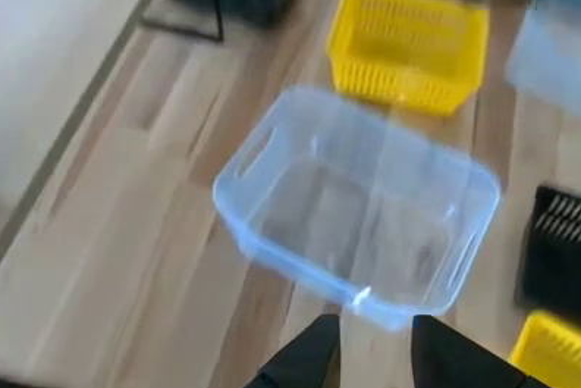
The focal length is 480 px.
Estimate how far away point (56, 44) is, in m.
0.312
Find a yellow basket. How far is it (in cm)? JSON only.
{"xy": [407, 43], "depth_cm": 54.0}
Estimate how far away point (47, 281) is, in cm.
39.7
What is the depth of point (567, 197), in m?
0.419
